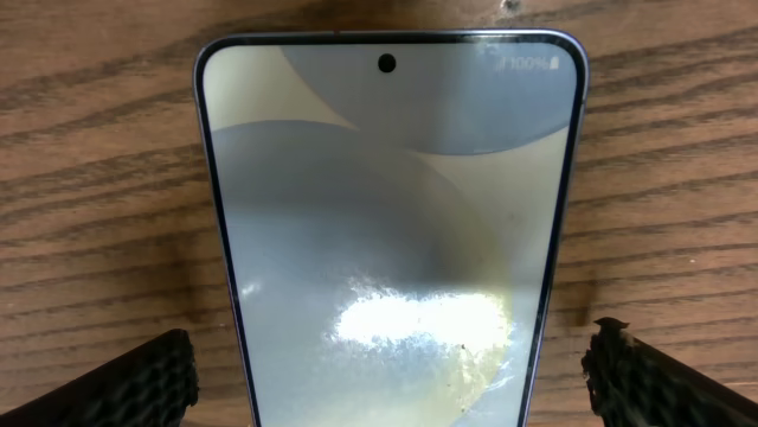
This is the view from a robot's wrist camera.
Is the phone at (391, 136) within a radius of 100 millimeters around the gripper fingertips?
Yep.
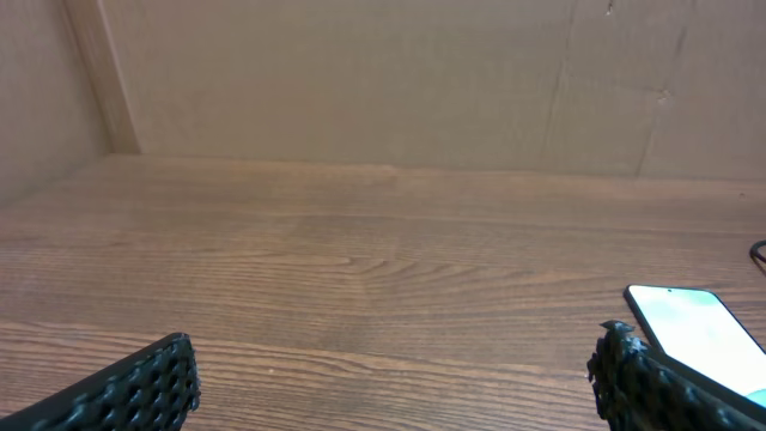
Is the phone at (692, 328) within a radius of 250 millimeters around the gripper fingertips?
Nope.
